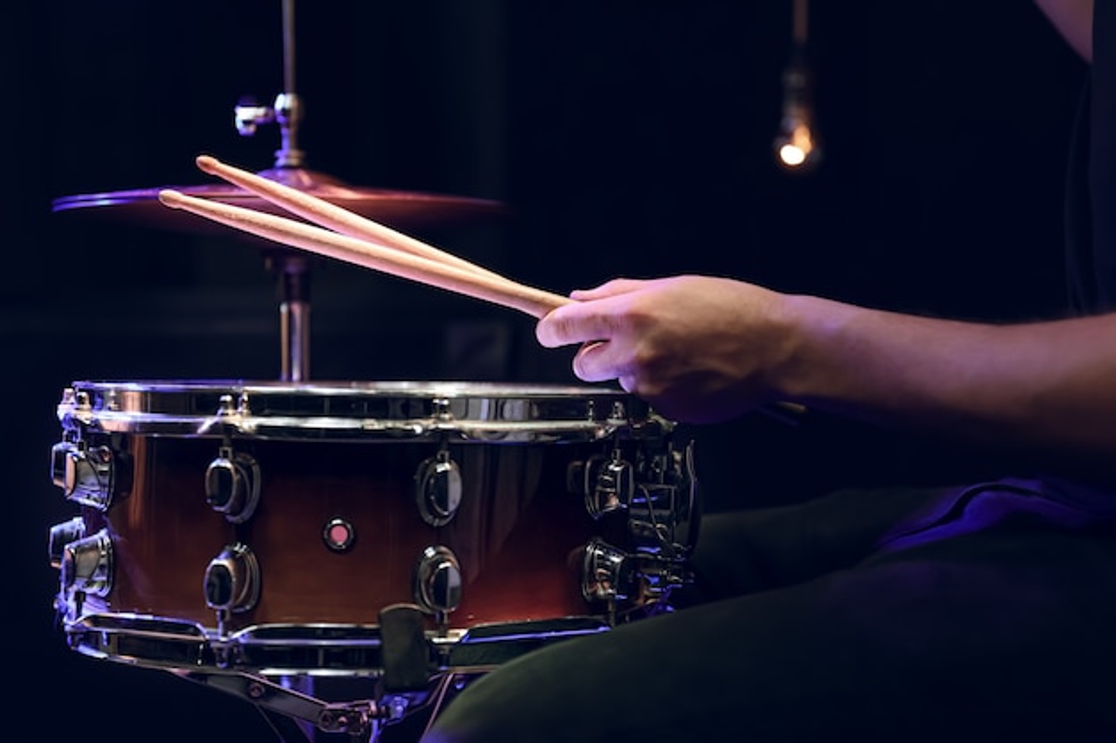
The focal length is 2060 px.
### Need to know how long the cymbal at (x=298, y=179) is before moving on.
Best guess, 0.3 m.

### From the camera, how far is the drum hoop at (x=352, y=412)?
Maybe 1.2 m.

### How long is the snare drum from one end to the other?
Approximately 0.4 m.

### 0.037 m of clearance, enough for the wooden drumstick at (x=369, y=253)? (Y/N)
Y

### The drum hoop at (x=352, y=412) — how long is it?
That's around 0.4 m.

### Depth reading at the snare drum?
The camera is 1.3 m from the snare drum.

